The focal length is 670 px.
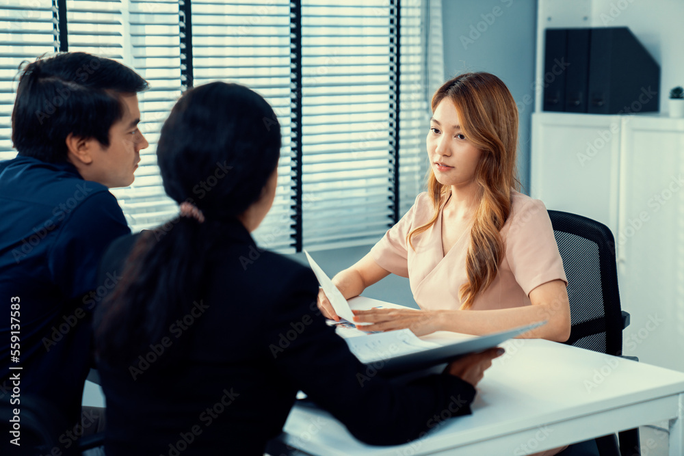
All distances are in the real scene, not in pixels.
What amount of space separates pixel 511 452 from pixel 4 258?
1.00m

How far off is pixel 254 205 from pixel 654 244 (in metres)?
2.47

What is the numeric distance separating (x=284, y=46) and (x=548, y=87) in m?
1.35

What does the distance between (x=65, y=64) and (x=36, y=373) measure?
649 mm

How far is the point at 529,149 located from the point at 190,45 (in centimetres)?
183

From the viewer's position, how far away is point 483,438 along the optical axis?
3.60 feet

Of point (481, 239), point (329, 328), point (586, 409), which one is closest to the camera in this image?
point (329, 328)

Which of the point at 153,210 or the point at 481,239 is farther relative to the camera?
the point at 153,210

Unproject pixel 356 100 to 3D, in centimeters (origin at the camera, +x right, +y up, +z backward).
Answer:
(7, 59, -313)

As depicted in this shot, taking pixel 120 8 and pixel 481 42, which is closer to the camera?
pixel 120 8

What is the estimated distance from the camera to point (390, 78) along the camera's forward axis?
3.19 m

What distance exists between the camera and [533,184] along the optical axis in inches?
135

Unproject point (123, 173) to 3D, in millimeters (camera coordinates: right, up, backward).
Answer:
(-496, 124, -1520)

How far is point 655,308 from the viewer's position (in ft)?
9.70

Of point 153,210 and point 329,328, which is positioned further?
point 153,210

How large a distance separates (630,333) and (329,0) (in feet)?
6.71

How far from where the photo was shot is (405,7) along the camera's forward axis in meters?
3.12

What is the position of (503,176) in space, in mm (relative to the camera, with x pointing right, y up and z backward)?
(435, 138, -1799)

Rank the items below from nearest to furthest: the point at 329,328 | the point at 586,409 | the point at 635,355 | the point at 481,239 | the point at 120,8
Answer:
1. the point at 329,328
2. the point at 586,409
3. the point at 481,239
4. the point at 120,8
5. the point at 635,355

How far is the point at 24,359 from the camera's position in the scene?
51.5 inches

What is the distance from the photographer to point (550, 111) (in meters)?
3.35

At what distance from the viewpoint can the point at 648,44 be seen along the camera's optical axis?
126 inches

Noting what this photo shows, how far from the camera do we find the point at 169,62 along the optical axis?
2.68 metres
